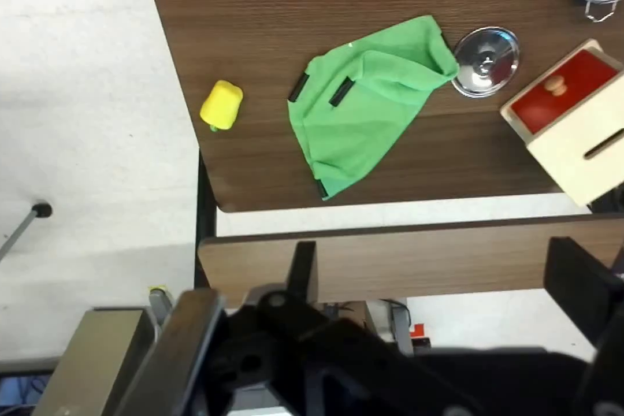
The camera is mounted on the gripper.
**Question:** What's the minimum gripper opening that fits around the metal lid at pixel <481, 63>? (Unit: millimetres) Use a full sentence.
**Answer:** From the image, the width of the metal lid at pixel <481, 63> is estimated at 83 millimetres.

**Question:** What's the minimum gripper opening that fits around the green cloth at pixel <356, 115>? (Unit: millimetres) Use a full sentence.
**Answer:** From the image, the width of the green cloth at pixel <356, 115> is estimated at 153 millimetres.

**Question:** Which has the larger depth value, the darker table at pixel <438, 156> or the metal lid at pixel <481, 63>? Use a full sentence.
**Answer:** Seen from the camera, of the darker table at pixel <438, 156> and the metal lid at pixel <481, 63> the further one is the darker table.

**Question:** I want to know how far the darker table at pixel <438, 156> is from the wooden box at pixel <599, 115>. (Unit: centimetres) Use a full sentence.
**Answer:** A string stretched from the darker table at pixel <438, 156> to the wooden box at pixel <599, 115> would measure 22.5 centimetres.

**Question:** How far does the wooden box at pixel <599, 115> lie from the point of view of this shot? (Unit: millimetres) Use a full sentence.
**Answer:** In camera coordinates, the wooden box at pixel <599, 115> has a depth of 489 millimetres.

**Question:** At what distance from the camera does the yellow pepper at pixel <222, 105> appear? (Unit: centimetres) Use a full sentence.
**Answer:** The depth of the yellow pepper at pixel <222, 105> is 53.9 centimetres.

